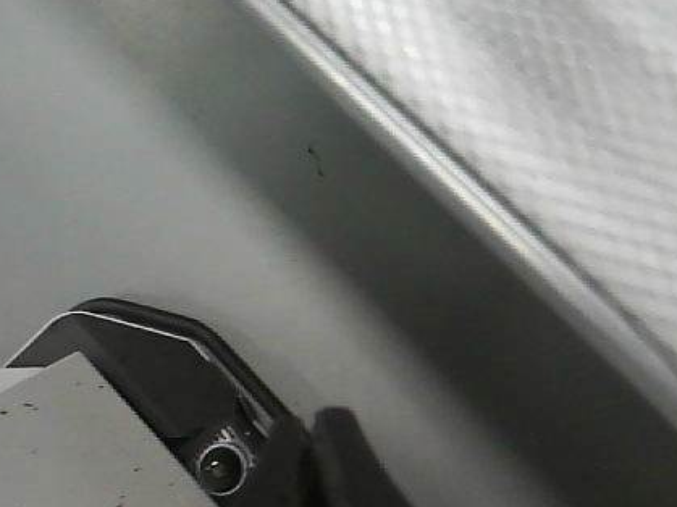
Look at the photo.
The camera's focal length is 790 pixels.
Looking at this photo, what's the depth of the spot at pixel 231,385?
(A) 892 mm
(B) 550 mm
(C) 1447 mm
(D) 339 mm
A
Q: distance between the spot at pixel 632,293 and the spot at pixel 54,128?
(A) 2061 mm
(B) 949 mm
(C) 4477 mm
B
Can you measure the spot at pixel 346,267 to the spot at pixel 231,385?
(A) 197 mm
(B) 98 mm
A
